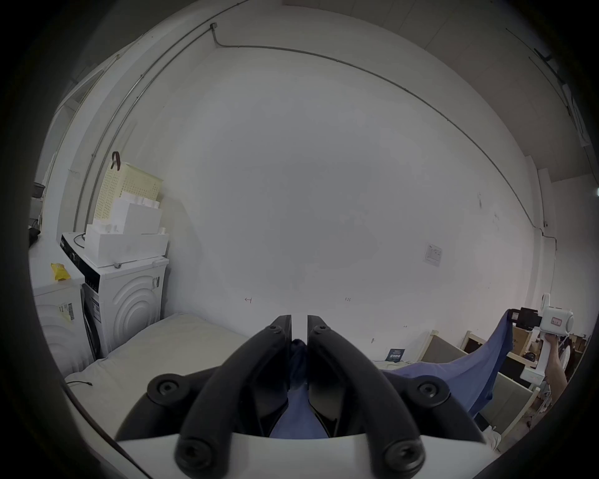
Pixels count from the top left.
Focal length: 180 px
As far as I can tell, the spot at pixel (352, 201) is 1173 mm from the camera.
Depth comparison of the spot at pixel (200, 169) and the spot at pixel (339, 344): the farther is the spot at pixel (200, 169).
The z-distance from the camera to the spot at pixel (169, 306) is 1057 mm.
The range from the camera to the spot at pixel (196, 278) is 1086 mm.
The spot at pixel (337, 328) and the spot at pixel (196, 278) sit about 1060 mm from each other.
